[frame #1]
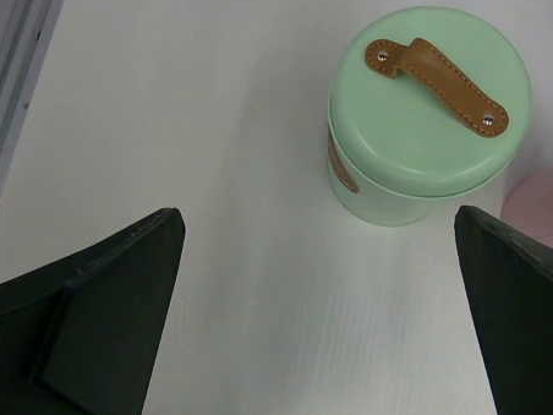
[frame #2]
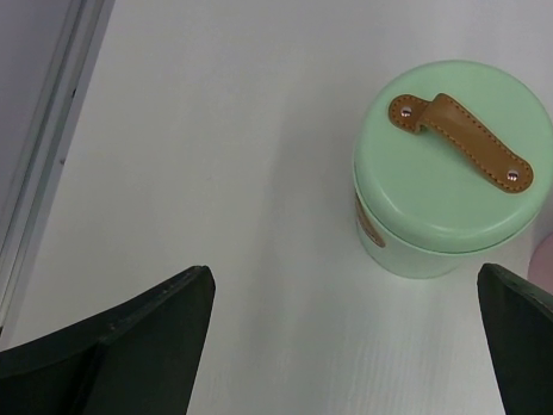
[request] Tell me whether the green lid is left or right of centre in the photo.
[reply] Right
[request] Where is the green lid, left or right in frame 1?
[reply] Right
